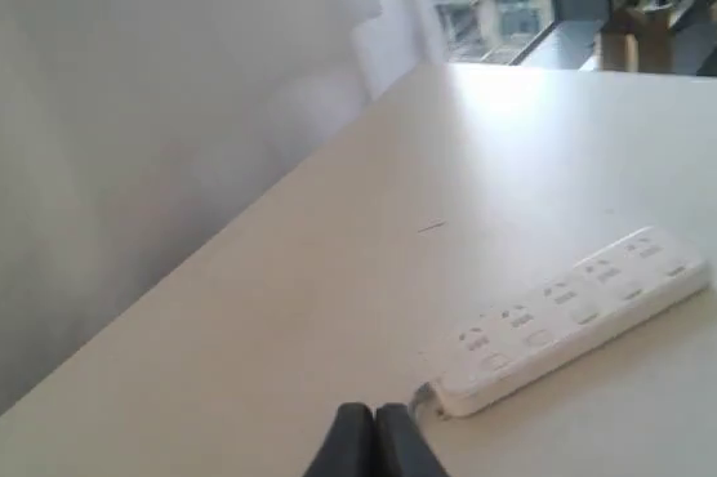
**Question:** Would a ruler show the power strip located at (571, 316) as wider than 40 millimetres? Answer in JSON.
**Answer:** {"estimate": true}

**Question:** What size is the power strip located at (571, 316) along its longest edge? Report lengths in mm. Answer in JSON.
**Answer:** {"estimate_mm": 232}

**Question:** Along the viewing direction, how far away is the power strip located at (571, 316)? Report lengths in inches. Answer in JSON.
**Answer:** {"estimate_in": 19.3}

